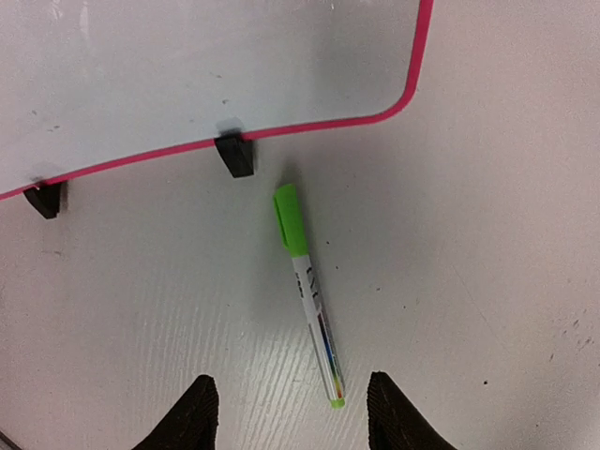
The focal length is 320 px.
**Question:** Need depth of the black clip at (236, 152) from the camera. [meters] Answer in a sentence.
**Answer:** The estimated depth of the black clip at (236, 152) from the camera is 0.179 meters.

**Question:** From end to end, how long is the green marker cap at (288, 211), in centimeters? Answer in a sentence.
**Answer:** Lengthwise, the green marker cap at (288, 211) comes in at around 4.5 centimeters.

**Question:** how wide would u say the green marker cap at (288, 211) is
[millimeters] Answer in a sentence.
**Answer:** The green marker cap at (288, 211) is roughly 14 millimeters across.

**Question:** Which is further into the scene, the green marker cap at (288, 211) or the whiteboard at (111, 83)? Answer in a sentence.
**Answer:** Of the green marker cap at (288, 211) and the whiteboard at (111, 83), the one sitting further away is the green marker cap.

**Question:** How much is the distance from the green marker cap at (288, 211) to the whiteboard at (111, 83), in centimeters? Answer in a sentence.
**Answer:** Measured point to point, the green marker cap at (288, 211) and the whiteboard at (111, 83) are 12.5 centimeters apart.

